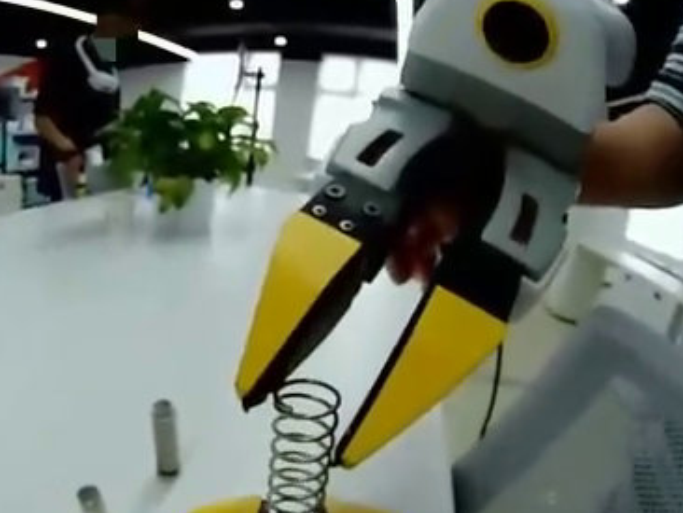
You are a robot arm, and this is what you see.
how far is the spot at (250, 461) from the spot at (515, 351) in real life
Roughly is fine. 2.63 meters
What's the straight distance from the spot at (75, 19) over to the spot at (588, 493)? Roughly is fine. 5.93 meters
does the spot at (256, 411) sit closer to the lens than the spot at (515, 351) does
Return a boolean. true
